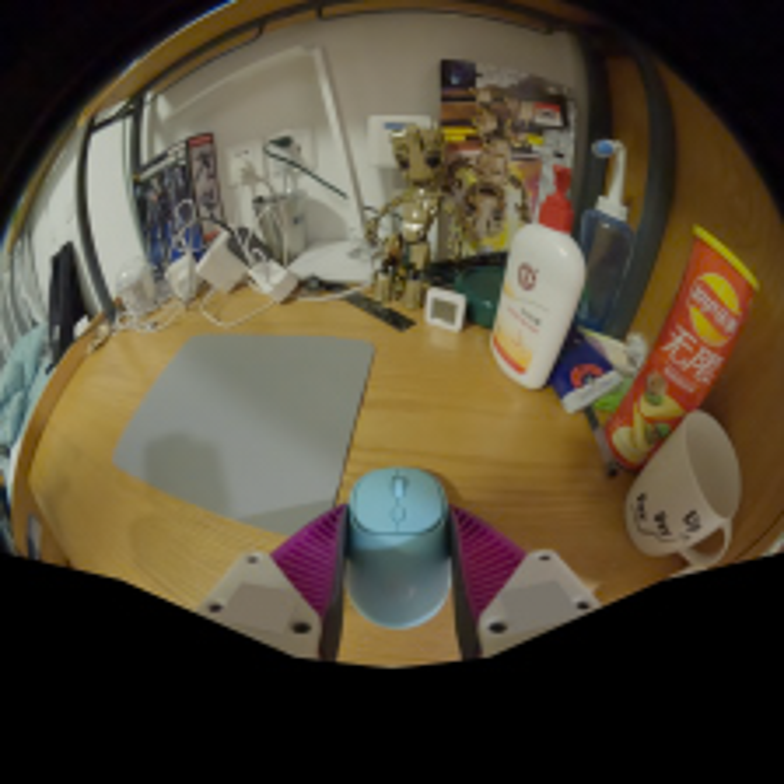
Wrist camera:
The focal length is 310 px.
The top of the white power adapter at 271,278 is 4.3 cm above the table.
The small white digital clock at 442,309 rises 4.2 cm from the table.
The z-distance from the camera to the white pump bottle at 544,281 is 20.4 cm.
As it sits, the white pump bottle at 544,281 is 16.6 cm tall.
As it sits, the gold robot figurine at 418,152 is 21.3 cm tall.
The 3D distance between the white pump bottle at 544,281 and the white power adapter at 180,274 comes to 54.8 cm.
